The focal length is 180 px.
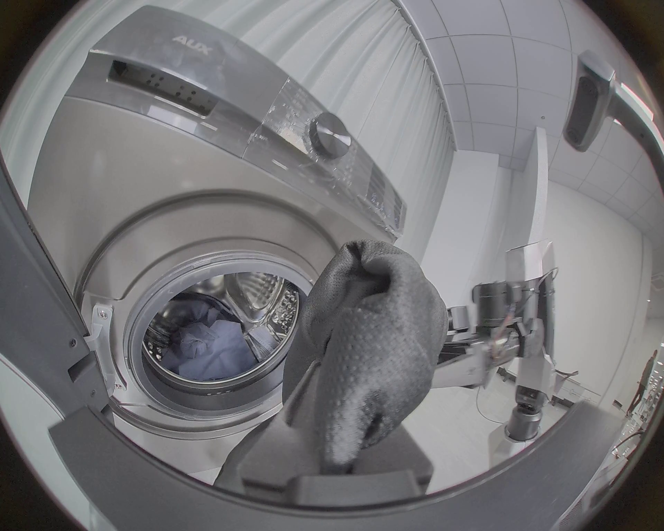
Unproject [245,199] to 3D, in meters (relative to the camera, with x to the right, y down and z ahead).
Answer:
(-0.093, -0.071, 0.178)

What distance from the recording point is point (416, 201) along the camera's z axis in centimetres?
166.4

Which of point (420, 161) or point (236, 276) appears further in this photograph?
point (420, 161)

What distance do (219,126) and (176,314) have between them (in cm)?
52.5

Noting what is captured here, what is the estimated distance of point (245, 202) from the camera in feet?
0.588

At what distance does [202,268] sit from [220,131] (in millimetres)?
137

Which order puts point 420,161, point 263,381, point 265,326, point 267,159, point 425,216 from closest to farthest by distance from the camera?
point 267,159 → point 263,381 → point 265,326 → point 420,161 → point 425,216

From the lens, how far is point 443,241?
2243mm

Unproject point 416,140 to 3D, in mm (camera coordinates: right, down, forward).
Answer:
(751, -1107, 1303)

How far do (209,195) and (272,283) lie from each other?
472mm

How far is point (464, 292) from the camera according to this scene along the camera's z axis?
79.29 inches

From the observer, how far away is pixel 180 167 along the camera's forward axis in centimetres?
11.5

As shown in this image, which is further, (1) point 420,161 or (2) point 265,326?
(1) point 420,161

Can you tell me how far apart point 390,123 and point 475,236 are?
194.5cm

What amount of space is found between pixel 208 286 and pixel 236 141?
421 mm

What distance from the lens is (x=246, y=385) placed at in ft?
1.074

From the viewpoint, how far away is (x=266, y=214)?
0.202m

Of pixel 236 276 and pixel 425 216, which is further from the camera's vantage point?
pixel 425 216

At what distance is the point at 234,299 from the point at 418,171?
1832mm

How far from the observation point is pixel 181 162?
0.114 meters

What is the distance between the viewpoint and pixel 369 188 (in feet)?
0.921

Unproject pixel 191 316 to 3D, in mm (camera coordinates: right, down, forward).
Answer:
(-426, 157, 451)

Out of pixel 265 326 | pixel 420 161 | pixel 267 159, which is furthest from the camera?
pixel 420 161
